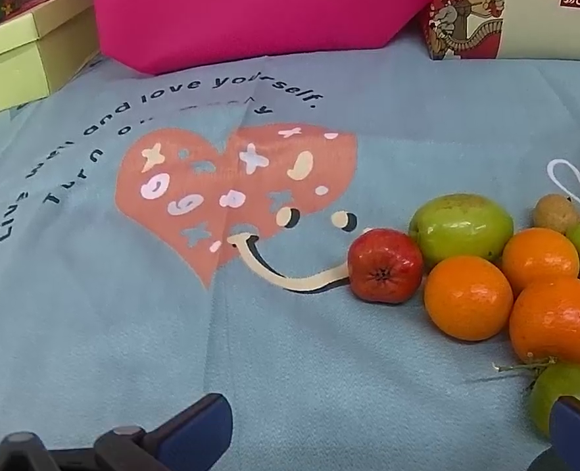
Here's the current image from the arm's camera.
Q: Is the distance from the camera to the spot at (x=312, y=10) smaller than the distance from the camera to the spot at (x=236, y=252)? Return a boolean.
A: false
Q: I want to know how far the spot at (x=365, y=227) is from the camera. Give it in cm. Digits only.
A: 24.4
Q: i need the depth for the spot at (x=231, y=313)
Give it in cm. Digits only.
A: 21.1
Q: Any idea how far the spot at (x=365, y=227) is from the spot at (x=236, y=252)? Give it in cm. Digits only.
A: 6.5
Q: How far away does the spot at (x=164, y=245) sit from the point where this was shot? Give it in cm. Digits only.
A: 25.1
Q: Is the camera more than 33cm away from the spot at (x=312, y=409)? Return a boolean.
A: false
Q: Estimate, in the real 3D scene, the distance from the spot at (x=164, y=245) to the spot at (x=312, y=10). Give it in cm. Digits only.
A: 24.8
